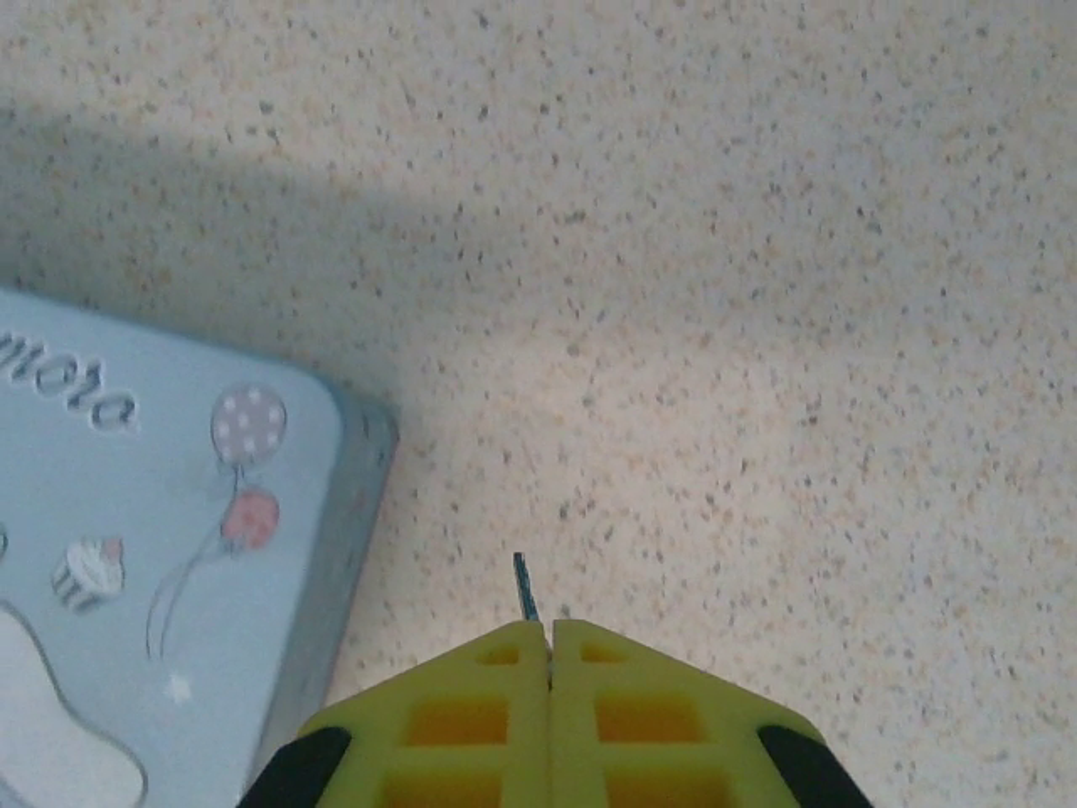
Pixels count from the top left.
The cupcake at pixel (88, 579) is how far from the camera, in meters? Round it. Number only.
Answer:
0.13
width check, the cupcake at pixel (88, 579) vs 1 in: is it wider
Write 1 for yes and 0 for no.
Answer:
0
